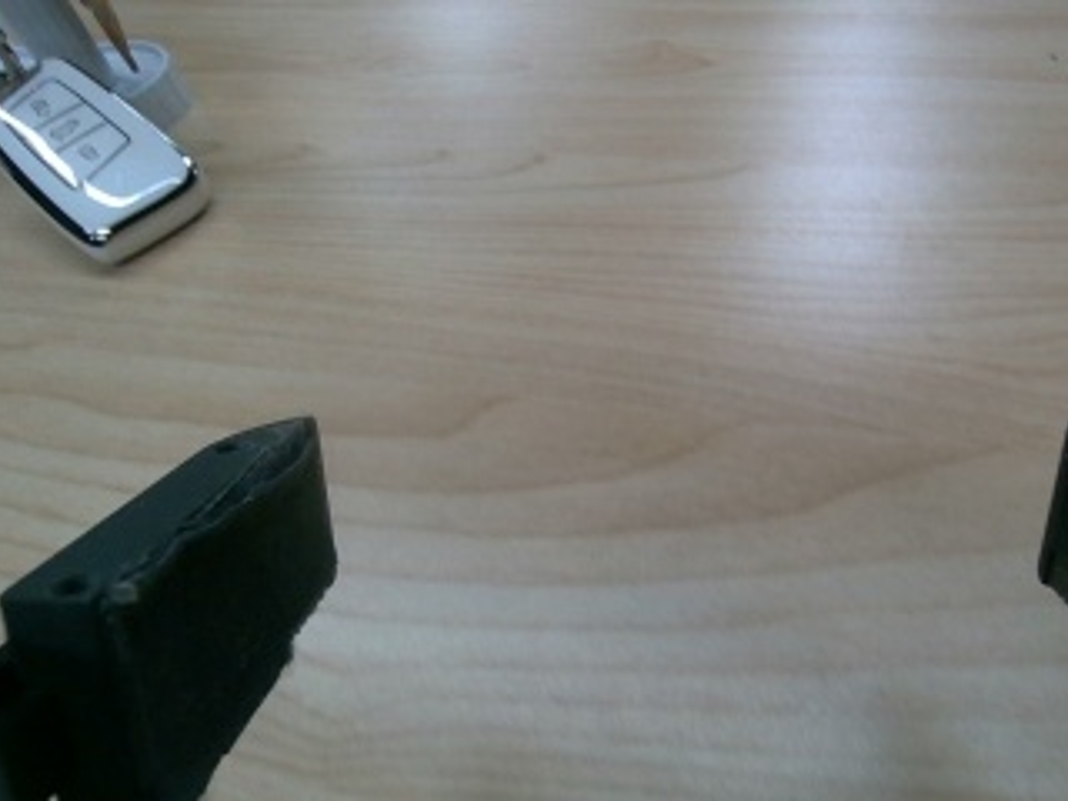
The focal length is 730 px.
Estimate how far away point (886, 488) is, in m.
0.147
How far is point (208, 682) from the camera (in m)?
0.065
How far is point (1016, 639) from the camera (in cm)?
12.7
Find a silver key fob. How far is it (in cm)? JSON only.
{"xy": [95, 161], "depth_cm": 20.8}
